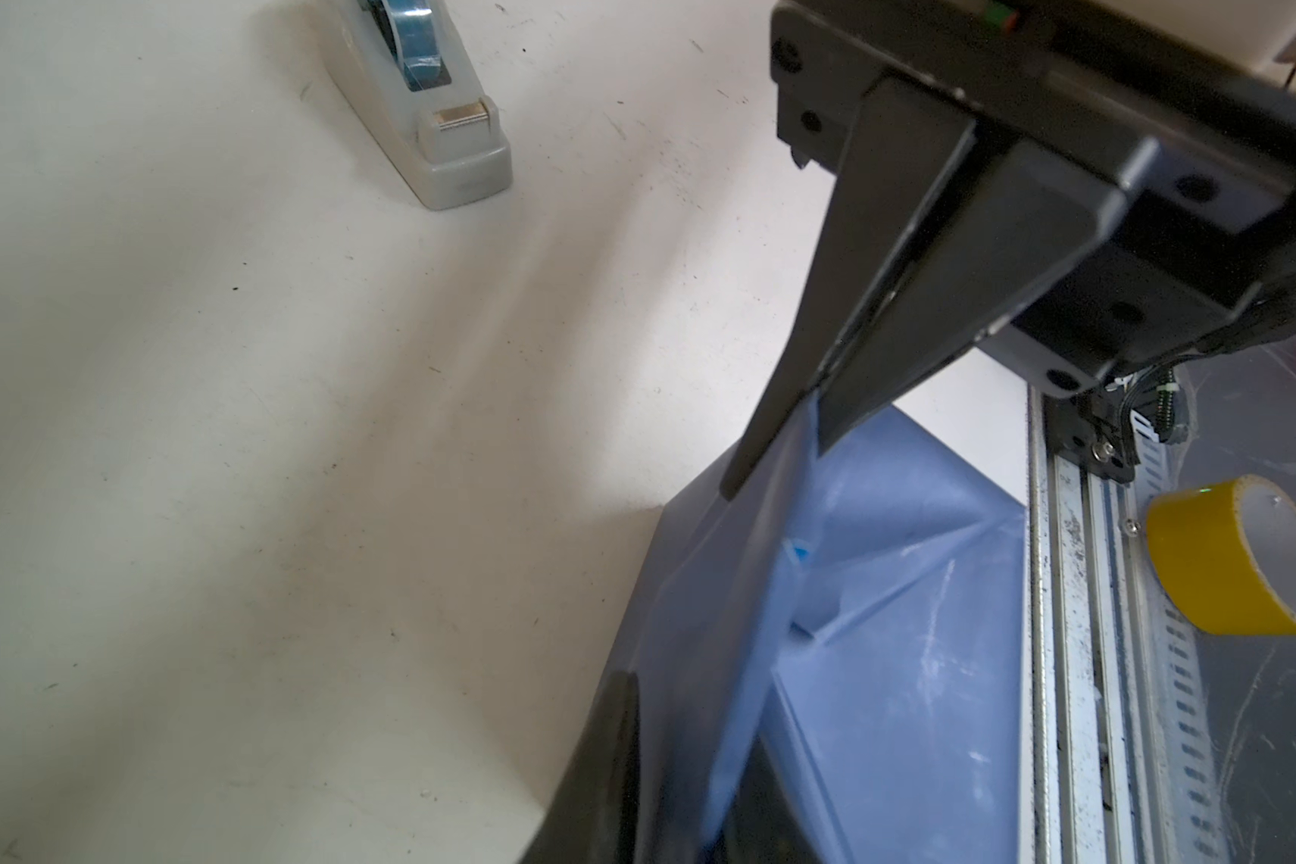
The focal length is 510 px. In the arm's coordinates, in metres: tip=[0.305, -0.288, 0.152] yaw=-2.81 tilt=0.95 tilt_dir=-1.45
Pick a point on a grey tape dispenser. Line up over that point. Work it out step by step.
Grey tape dispenser: at (413, 88)
Where the gripper would land: (670, 701)
Offset right in the picture ~ -0.103 m
Offset up in the picture ~ 0.244 m
Picture right, in the arm's axes = (cos(yaw), sin(yaw)) = (cos(-2.81), sin(-2.81)) = (-0.946, -0.326)
Picture up, in the arm's axes = (-sin(yaw), cos(yaw)) = (0.326, -0.946)
Move = offset right * picture right + offset up * picture up = -0.103 * (-0.946, -0.326) + 0.244 * (0.326, -0.946) = (0.177, -0.197) m
New position = tip + move = (0.305, -0.288) + (0.177, -0.197) = (0.482, -0.485) m
Distance to move = sqrt(0.177**2 + (-0.197)**2) = 0.265 m
Lined up to begin with (within 0.02 m)? 0.265 >= 0.02, so no
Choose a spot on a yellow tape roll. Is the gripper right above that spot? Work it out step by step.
Yellow tape roll: at (1239, 562)
Where the gripper would land: (670, 701)
Offset right in the picture ~ 0.391 m
Offset up in the picture ~ 0.057 m
Picture right, in the arm's axes = (cos(yaw), sin(yaw)) = (cos(-2.81), sin(-2.81)) = (-0.946, -0.326)
Picture up, in the arm's axes = (-sin(yaw), cos(yaw)) = (0.326, -0.946)
Move = offset right * picture right + offset up * picture up = 0.391 * (-0.946, -0.326) + 0.057 * (0.326, -0.946) = (-0.351, -0.181) m
New position = tip + move = (0.305, -0.288) + (-0.351, -0.181) = (-0.046, -0.469) m
Distance to move = sqrt((-0.351)**2 + (-0.181)**2) = 0.395 m
Lined up (within 0.02 m)? 0.395 >= 0.02, so no
